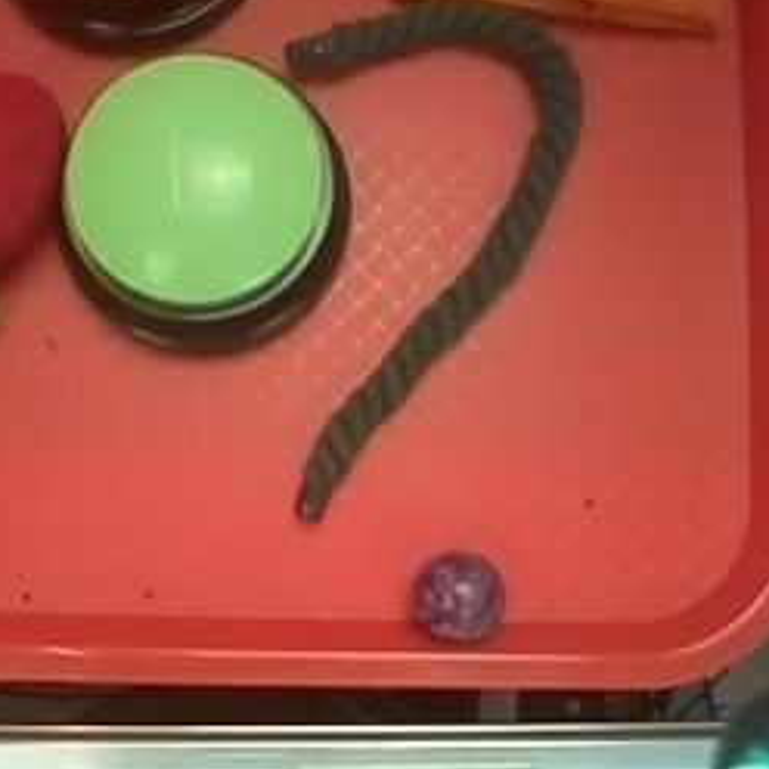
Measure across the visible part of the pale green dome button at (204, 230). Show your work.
Physical span ≈ 8.3 cm
Edges: (204, 54), (204, 348)
Span in the image = 348 - 54 = 294 px
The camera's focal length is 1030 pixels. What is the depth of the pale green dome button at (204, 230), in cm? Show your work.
Depth = focal length × physical span / span in the image = 1030 × 8.3 / 294 = 29.1 cm
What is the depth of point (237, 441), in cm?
31.4
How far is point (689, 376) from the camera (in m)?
0.318
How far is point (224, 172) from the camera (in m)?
0.281
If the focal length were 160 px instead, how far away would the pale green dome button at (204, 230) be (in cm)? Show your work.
Depth = focal length × physical span / span in the image = 160 × 8.3 / 294 = 4.5 cm
